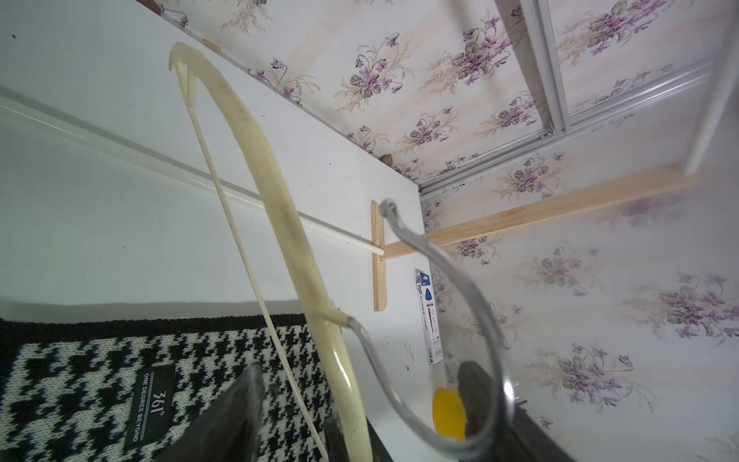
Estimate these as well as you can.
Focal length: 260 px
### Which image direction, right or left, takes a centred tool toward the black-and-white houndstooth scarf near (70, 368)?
Left.

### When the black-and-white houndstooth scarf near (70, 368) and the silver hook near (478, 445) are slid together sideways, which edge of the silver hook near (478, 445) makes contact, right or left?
Left.

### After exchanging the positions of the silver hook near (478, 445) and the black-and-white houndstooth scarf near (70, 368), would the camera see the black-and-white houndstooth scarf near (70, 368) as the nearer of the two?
Yes.

